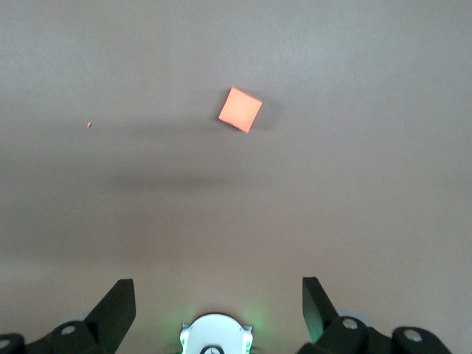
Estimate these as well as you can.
<question>image from the wrist: is it up or down to get on the orange block</question>
<answer>up</answer>
<question>Give the along-axis distance from the fingertip plane to the orange block. Report lengths in cm.</question>
<answer>39.2 centimetres</answer>
<question>How far must I translate sideways so my jaws align with the orange block? Report lengths in cm.</question>
<answer>right 2.1 centimetres</answer>
